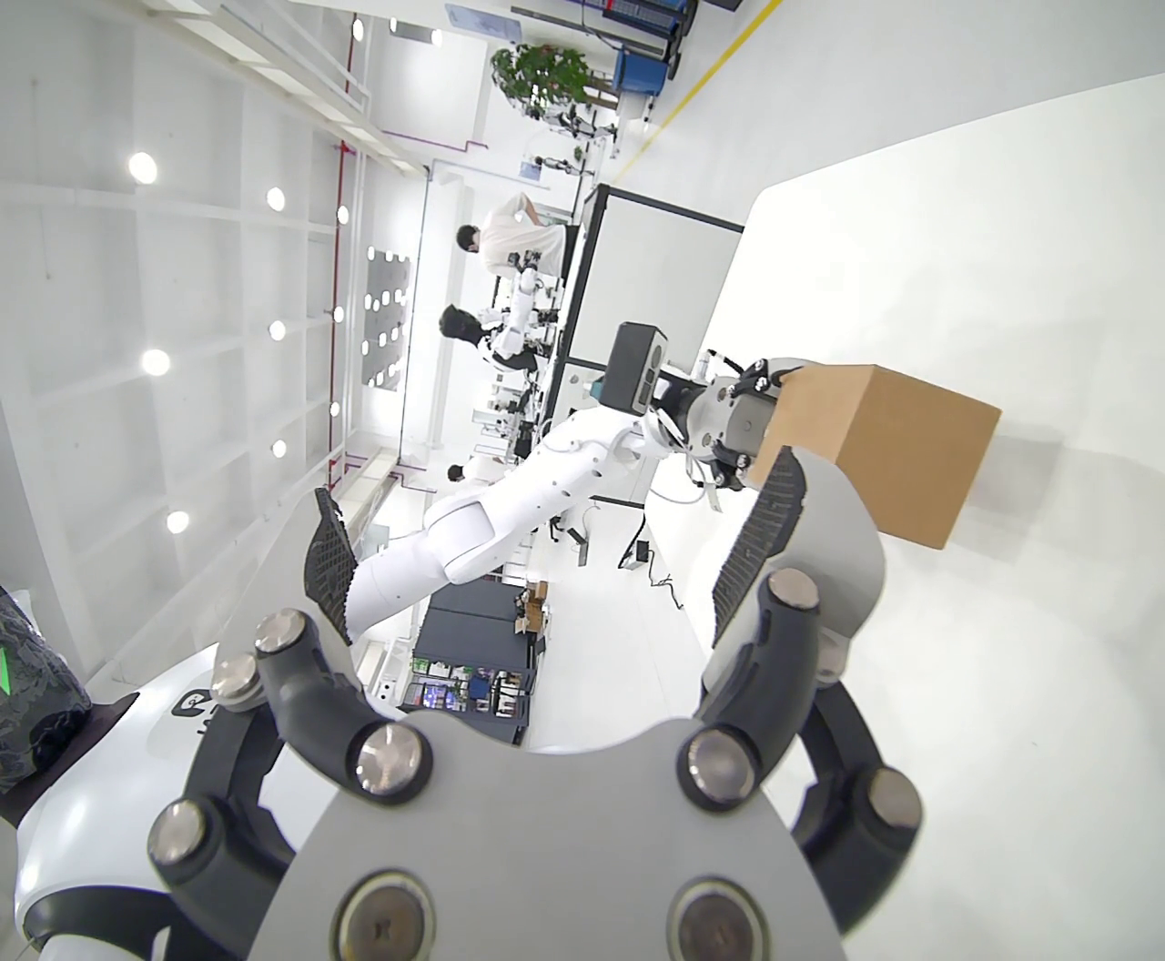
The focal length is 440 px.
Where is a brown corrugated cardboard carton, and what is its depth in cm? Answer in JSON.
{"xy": [907, 441], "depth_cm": 21.8}
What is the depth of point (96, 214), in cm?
282.1
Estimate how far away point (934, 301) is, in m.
0.330
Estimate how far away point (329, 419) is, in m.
6.154
